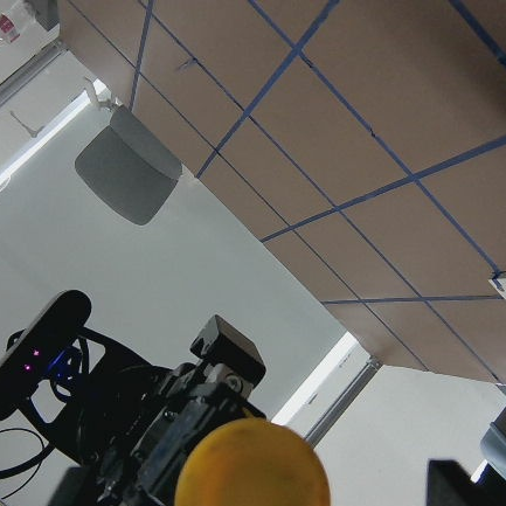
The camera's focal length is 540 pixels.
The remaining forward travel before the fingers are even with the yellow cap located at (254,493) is 22 millimetres.
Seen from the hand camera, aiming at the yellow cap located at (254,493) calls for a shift down.
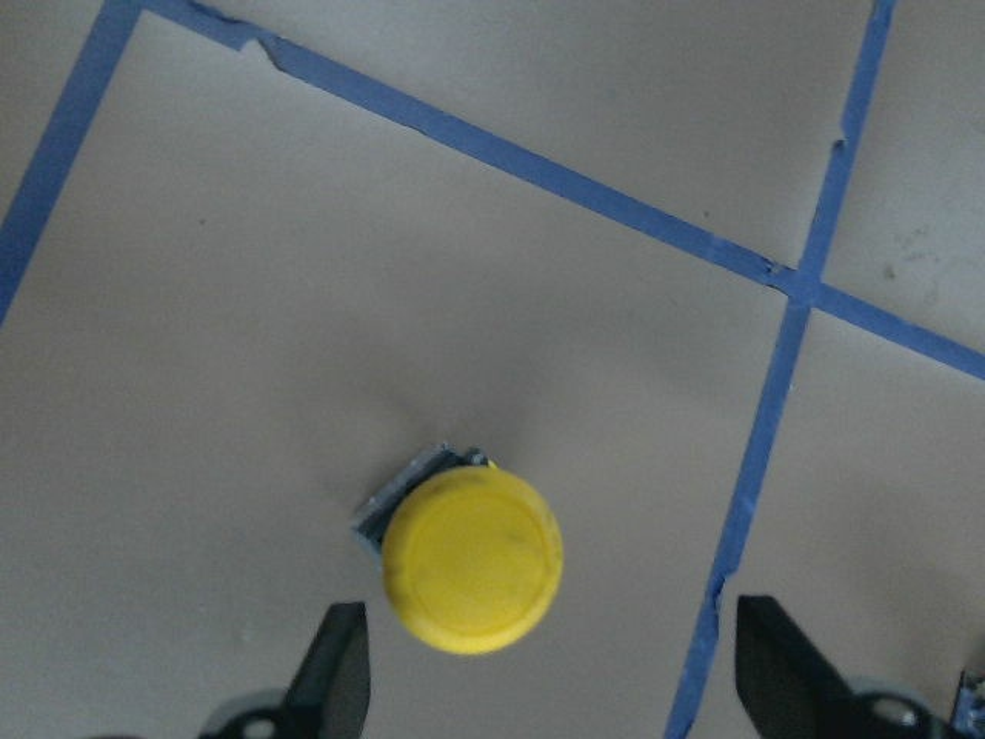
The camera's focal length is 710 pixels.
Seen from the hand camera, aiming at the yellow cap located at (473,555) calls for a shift up.
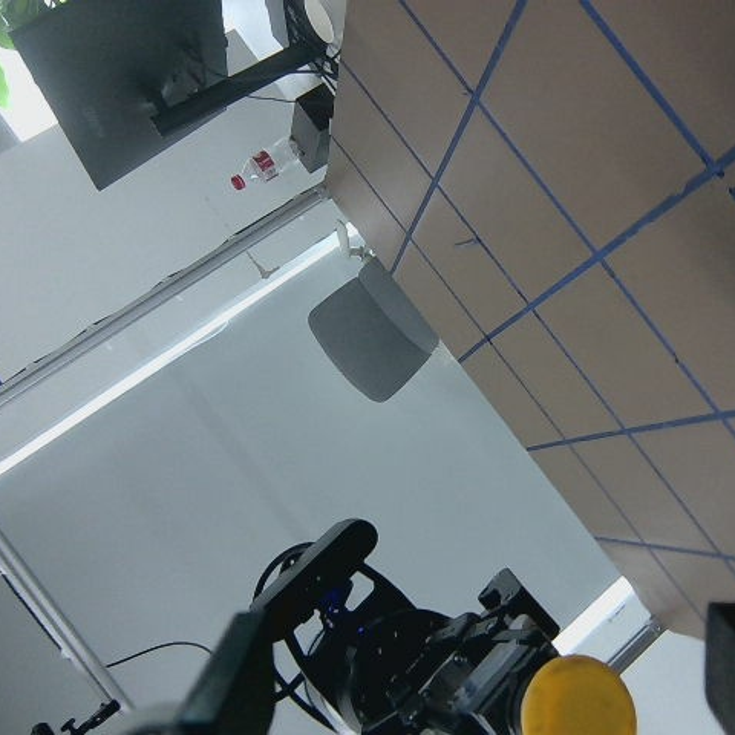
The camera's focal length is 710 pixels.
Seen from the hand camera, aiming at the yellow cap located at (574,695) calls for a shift down.
